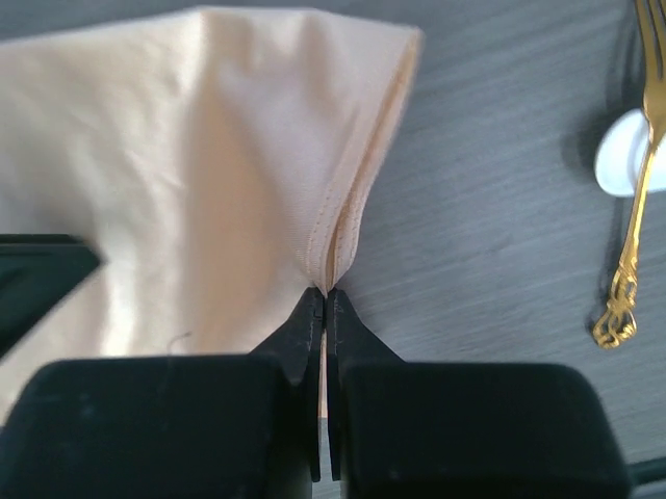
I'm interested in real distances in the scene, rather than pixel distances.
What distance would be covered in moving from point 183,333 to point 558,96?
0.263 meters

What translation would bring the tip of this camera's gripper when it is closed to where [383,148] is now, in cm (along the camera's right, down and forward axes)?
(2.9, -7.2, 6.7)

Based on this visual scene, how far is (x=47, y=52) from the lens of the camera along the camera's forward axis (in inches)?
8.59

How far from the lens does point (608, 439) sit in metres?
0.032

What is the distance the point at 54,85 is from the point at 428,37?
0.678 ft

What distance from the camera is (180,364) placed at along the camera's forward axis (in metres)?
0.035

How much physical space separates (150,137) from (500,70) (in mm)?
196

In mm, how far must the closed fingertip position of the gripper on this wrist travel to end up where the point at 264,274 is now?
104

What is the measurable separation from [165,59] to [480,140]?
0.177 metres

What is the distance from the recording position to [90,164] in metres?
0.237

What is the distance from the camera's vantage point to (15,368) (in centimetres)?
26.7

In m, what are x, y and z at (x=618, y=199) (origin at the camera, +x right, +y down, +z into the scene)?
(0.164, -0.029, 0.233)

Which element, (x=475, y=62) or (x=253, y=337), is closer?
(x=475, y=62)

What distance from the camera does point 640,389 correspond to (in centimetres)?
26.8

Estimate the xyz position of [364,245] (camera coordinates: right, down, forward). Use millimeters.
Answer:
(18, -2, 246)

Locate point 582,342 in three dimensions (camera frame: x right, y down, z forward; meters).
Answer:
(0.159, 0.060, 0.260)

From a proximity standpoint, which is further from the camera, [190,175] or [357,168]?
[190,175]

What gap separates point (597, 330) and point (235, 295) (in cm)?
23.0

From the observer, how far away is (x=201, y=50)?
21.4cm

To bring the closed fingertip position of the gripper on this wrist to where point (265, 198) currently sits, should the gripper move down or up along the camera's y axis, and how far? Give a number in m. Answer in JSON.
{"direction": "up", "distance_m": 0.047}

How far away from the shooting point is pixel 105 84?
22.3 cm

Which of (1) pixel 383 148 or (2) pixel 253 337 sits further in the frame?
(2) pixel 253 337

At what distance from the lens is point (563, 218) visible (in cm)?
23.7

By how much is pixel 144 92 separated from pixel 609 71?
0.824 ft

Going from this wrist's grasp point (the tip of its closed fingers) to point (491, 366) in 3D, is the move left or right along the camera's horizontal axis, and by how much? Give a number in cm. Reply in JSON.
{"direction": "right", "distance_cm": 1.6}
